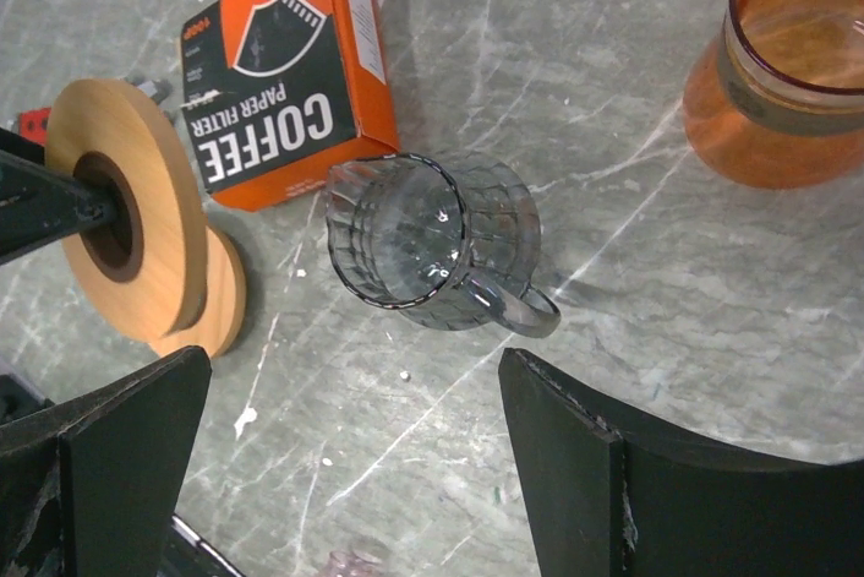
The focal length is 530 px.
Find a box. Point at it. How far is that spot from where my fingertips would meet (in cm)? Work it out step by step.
Where the fingertips would meet: pixel (353, 358), depth ≈ 14.9 cm
Box: pixel (286, 109), depth ≈ 33.9 cm
Forward = object depth - fingertip depth = 33.9 - 14.9 = 19.0 cm
Right of the fingertips ≈ -5.0 cm
Down from the fingertips ≈ -13.5 cm
Straight-line distance = √(forward² + right² + down²) = √(19.0² + (-5.0)² + (-13.5)²) = 23.8 cm
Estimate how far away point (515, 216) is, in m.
0.289
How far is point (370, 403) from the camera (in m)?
0.378
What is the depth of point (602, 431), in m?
0.085
